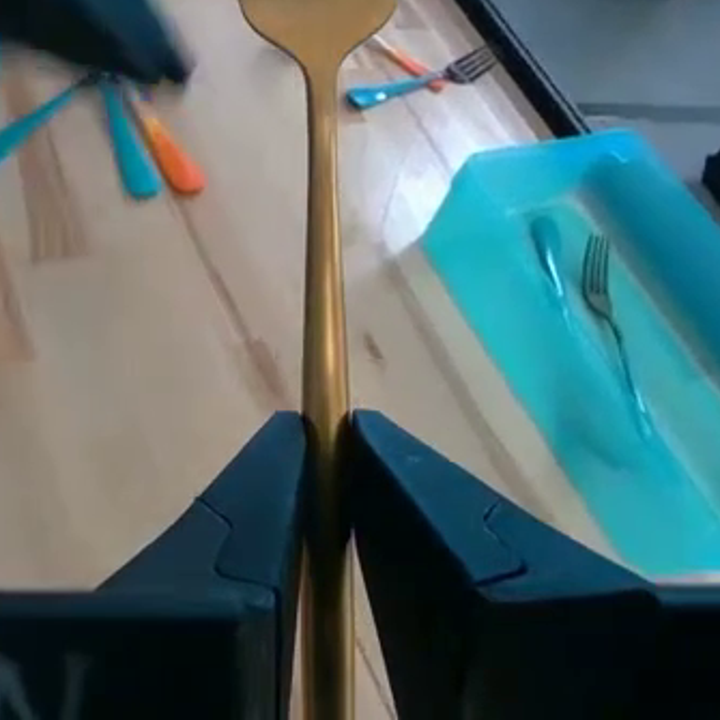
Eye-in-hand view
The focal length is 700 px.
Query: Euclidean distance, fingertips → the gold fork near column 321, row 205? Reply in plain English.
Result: Straight-line range from the fingertips to the gold fork near column 321, row 205: 3.9 centimeters.
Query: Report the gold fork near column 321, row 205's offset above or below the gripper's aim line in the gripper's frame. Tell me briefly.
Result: Move 3.5 centimeters up.
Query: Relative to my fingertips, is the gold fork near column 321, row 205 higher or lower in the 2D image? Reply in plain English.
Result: The gold fork near column 321, row 205 is higher in the 2D image.
